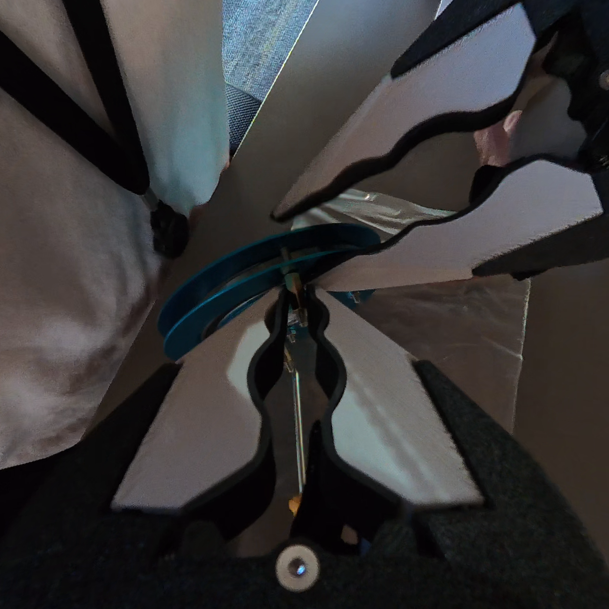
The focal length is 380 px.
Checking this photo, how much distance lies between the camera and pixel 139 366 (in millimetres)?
245

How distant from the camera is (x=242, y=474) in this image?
0.066 m

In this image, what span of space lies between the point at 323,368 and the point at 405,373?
0.081 feet

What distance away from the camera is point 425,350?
0.833 feet

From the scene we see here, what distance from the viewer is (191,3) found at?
190mm

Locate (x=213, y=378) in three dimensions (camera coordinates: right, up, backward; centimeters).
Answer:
(-2.2, -1.8, -8.9)

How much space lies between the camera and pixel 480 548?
5.5 cm

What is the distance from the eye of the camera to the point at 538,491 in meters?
0.063

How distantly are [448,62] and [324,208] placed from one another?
0.162 m

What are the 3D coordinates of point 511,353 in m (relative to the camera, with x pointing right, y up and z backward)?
(0.141, -0.035, -0.255)

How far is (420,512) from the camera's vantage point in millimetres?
60

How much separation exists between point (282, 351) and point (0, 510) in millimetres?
385

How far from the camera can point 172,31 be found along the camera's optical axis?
188 millimetres

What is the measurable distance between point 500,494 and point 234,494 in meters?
0.046

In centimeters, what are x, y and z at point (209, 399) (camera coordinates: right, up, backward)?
(-2.1, -2.2, -8.3)

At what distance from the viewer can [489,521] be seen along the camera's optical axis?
5.9 cm
